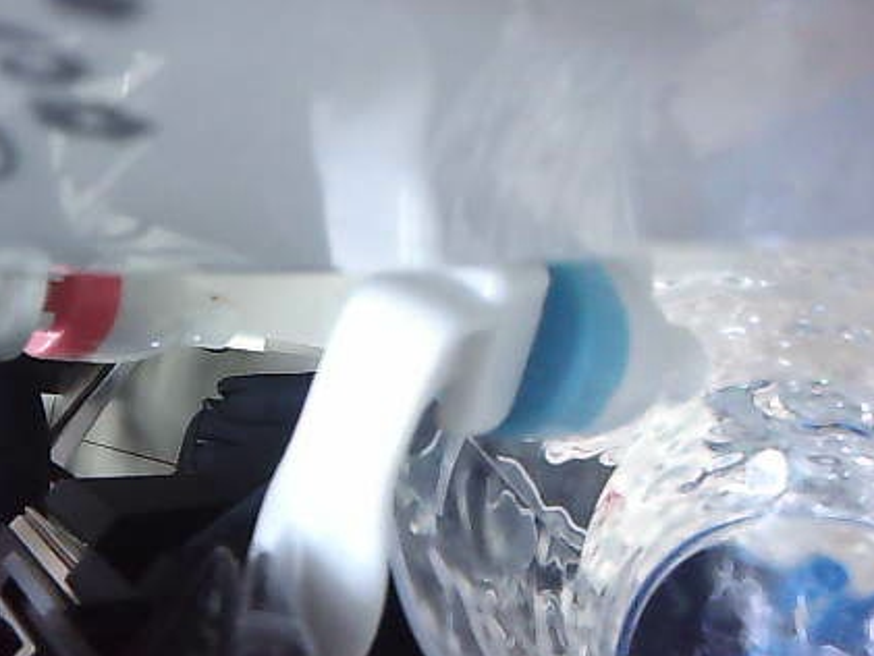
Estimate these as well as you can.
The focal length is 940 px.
Prompt: How far does the camera sit from the vertical switch at (x=345, y=497)?
Response: Roughly 9.4 cm

Prompt: Is the pointing axis of your fingers within 2.7 cm of the vertical switch at (x=345, y=497)? Write 1 for yes and 0 for no.
Response: 1

